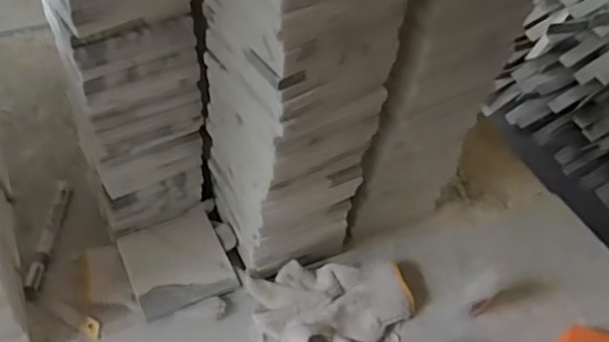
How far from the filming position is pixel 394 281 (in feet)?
1.956

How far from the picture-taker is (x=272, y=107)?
0.420 m

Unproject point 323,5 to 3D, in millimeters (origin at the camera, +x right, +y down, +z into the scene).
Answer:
(9, -98, 369)

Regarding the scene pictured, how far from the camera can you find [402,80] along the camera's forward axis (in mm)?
505

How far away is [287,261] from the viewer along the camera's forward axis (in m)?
0.602

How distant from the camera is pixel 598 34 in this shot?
5.468ft

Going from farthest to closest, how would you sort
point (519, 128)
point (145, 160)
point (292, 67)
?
point (519, 128), point (145, 160), point (292, 67)

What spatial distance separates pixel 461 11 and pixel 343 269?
10.28 inches

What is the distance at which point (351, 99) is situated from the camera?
464mm

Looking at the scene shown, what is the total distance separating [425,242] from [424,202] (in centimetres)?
4.4

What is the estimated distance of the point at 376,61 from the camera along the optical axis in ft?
1.473

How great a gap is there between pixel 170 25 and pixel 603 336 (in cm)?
47.9

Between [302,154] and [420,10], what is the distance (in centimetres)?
13.3

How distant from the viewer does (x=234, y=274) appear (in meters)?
0.607

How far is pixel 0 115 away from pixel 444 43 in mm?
572

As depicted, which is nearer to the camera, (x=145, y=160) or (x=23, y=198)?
(x=145, y=160)

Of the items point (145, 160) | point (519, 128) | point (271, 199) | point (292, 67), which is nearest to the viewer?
point (292, 67)

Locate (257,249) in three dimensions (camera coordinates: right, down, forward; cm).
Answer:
(-4.7, 7.5, 56.5)

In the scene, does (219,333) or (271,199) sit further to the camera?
(219,333)

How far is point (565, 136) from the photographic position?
5.911ft

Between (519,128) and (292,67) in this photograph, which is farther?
(519,128)

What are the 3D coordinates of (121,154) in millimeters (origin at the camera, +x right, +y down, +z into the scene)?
(-168, -15, 532)

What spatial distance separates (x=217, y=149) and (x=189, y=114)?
0.136ft
